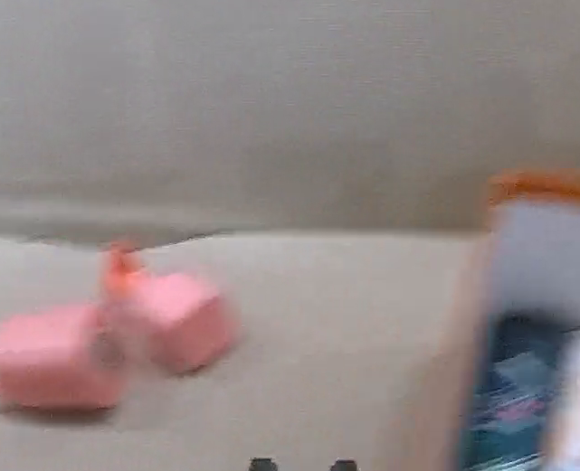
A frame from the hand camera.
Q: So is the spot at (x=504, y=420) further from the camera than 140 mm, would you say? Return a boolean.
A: True
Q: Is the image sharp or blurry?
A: The image is blurry.
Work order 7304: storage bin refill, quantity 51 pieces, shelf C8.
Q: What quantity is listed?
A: The listed quantity is 51 pieces.
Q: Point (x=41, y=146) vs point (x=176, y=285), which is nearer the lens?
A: Point (x=176, y=285).
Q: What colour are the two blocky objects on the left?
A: They are pink.
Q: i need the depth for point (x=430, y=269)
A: 414 mm.
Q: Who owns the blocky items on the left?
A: The photo can't show who owns them.
